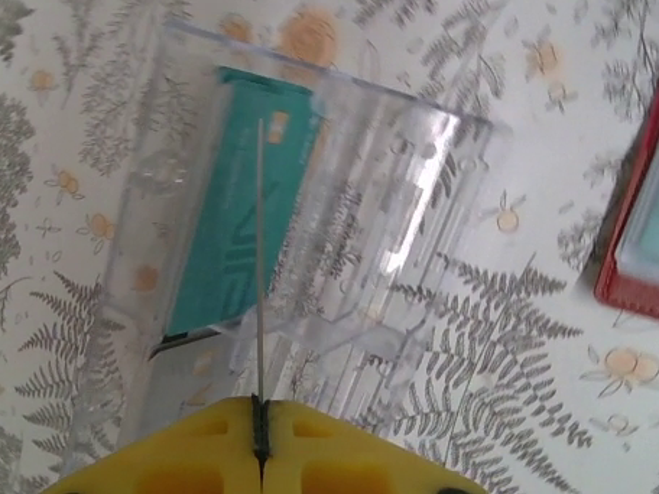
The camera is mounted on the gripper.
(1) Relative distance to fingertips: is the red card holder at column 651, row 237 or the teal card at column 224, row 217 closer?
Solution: It's the teal card.
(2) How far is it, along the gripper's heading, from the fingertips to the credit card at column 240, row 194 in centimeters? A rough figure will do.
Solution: It's 10 cm.
